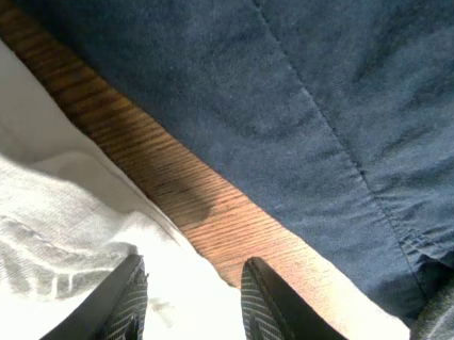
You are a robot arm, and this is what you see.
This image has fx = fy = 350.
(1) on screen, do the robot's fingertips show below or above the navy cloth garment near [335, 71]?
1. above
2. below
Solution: 2
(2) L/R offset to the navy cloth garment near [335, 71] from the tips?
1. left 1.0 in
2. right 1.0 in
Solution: 2
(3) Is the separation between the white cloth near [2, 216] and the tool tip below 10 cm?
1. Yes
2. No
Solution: 1
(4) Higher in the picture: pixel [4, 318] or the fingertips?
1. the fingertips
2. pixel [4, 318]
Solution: 1
